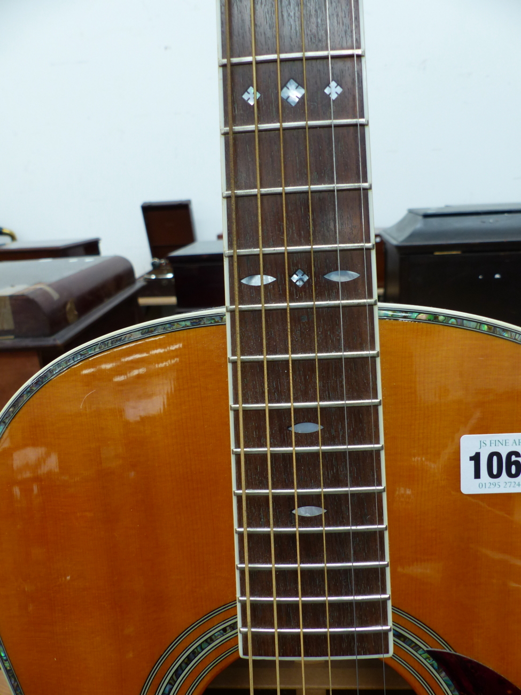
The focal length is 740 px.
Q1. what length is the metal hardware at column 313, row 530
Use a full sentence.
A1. In real life, the metal hardware at column 313, row 530 is about 5.6 cm long.

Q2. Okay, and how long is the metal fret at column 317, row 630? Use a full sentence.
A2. The estimated length of the metal fret at column 317, row 630 is 5.7 cm.

